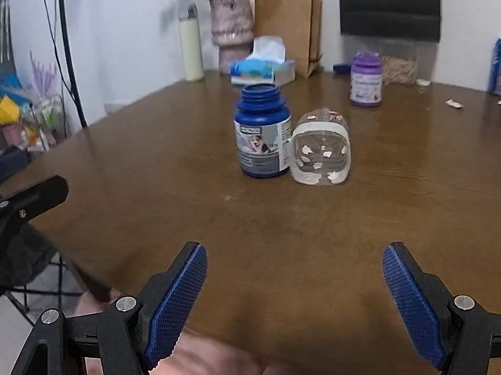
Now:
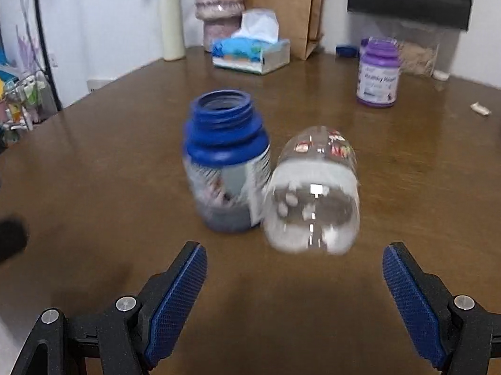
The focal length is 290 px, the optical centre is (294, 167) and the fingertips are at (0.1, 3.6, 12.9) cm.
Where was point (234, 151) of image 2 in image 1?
[269, 116]
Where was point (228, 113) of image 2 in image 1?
[265, 93]
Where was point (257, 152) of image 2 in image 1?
[284, 118]
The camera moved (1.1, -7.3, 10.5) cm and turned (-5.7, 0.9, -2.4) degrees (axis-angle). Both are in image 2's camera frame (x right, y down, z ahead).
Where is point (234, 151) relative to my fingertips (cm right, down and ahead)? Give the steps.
In image 1: (269, 116)
Lens distortion: small
Without the rotation = (269, 116) rotated by (5.7, -0.9, 2.4) degrees = (267, 84)
Parallax in y = 84 - 151 = -67 px
Pixels from centre = 84 - 167 = -83 px
Depth = (focal length * move down - pixels from centre * move ahead) / parallax = (290 * (-7.3) - (-83) * 10.5) / (-67) = (-2117 - (-871.5)) / (-67) = -1245.5 / (-67) = 18.6 cm
Right of the camera = (x - centre x) * depth / focal length = (234 - 294) * 18.6 / 290 = -3.8 cm
Down from the camera = (y - centre y) * depth / focal length = (151 - 167) * 18.6 / 290 = -1.0 cm
From the fingertips = (right, down, depth) - fingertips = (-3.8, -1.0, 18.6) - (0.1, 3.6, 12.9) = (-3.9, -4.6, 5.7) cm
Between the fingers? no
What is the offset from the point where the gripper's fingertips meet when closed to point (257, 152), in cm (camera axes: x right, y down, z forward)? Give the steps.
In image 1: (284, 118)
Lens distortion: small
Without the rotation = (284, 118) rotated by (5.7, -0.9, 2.4) degrees = (282, 87)
Parallax in y = 87 - 152 = -65 px
Pixels from centre = 87 - 167 = -80 px
Depth = (focal length * move down - pixels from centre * move ahead) / parallax = (290 * (-7.3) - (-80) * 10.5) / (-65) = (-2117 - (-840)) / (-65) = -1277 / (-65) = 19.6 cm
Right of the camera = (x - centre x) * depth / focal length = (257 - 294) * 19.6 / 290 = -2.5 cm
Down from the camera = (y - centre y) * depth / focal length = (152 - 167) * 19.6 / 290 = -1.0 cm
From the fingertips = (right, down, depth) - fingertips = (-2.5, -1.0, 19.6) - (0.1, 3.6, 12.9) = (-2.6, -4.6, 6.7) cm
Between the fingers? no
